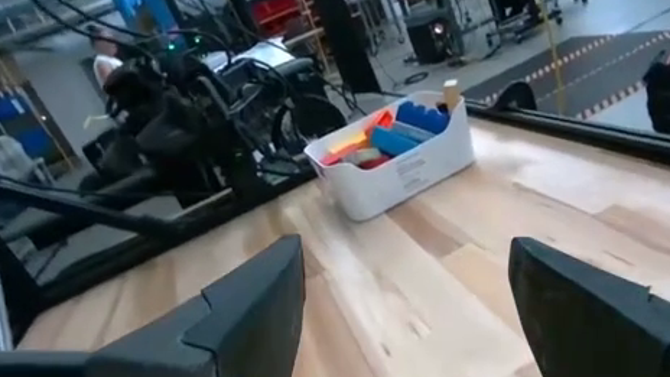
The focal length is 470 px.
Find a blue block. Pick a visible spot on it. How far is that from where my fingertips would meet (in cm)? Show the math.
Where the fingertips would meet: pixel (413, 254), depth ≈ 10.9 cm
Blue block: pixel (387, 142), depth ≈ 58.1 cm
Forward = object depth - fingertip depth = 58.1 - 10.9 = 47.2 cm
Right of the fingertips ≈ 1.3 cm
Down from the fingertips ≈ -5.9 cm
Total distance = sqrt(forward^2 + right^2 + down^2) = sqrt(47.2^2 + 1.3^2 + (-5.9)^2) = 47.6 cm
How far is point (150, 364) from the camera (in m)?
0.047
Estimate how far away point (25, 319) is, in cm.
67.0
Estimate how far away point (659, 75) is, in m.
1.955
